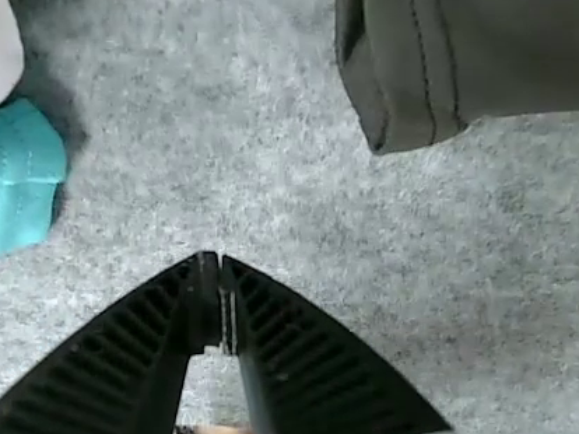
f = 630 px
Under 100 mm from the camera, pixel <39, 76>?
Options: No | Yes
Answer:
No
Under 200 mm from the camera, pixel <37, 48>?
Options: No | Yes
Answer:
Yes
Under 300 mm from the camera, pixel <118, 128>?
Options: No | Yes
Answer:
Yes
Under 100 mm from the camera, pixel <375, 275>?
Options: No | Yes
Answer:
No
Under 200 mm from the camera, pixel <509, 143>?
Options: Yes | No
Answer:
Yes
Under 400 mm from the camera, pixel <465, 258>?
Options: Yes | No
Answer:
Yes
